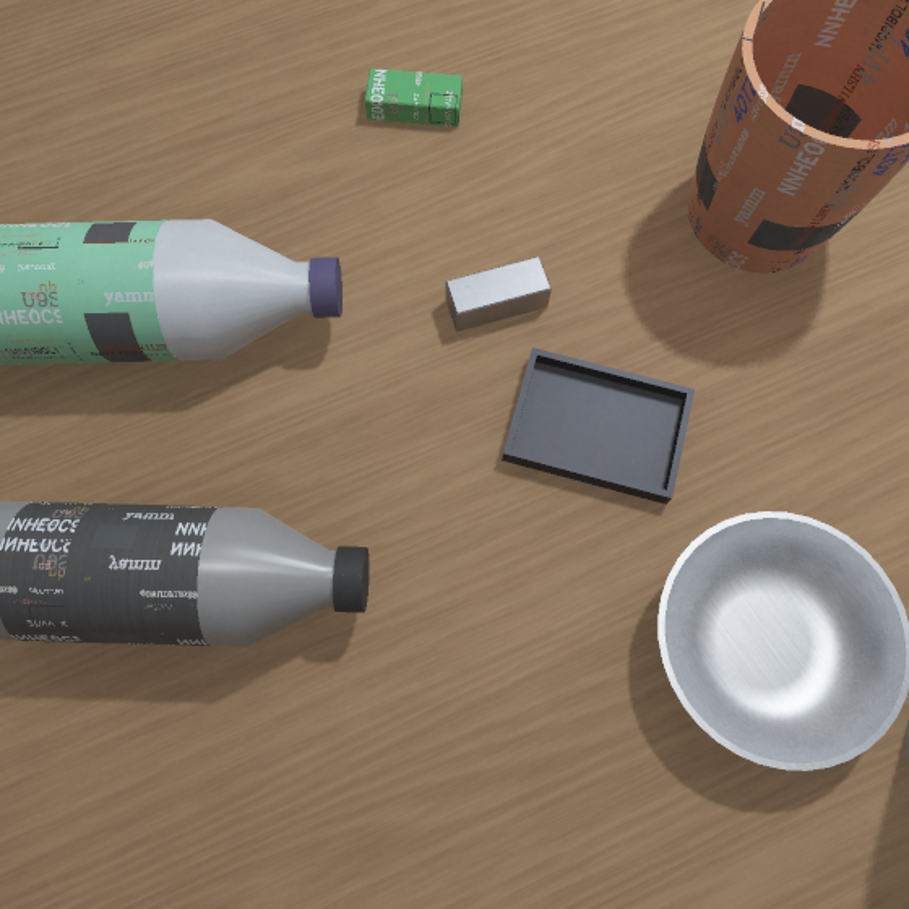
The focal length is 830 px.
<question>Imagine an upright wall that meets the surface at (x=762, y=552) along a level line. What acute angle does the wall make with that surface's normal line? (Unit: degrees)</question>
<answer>~41°</answer>
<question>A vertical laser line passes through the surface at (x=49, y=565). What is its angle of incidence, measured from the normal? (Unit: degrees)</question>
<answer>~4°</answer>
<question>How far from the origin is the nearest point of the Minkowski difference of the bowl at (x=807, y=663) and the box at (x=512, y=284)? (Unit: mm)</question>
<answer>~148 millimeters</answer>
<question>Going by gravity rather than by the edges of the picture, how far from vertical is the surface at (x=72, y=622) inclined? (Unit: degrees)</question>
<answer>~38°</answer>
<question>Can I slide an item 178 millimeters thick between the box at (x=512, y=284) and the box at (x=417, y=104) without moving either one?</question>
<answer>no</answer>
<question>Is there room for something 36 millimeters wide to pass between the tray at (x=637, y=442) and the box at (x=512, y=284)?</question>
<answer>no</answer>
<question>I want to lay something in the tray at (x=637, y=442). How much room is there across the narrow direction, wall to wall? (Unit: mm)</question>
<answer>~54 millimeters</answer>
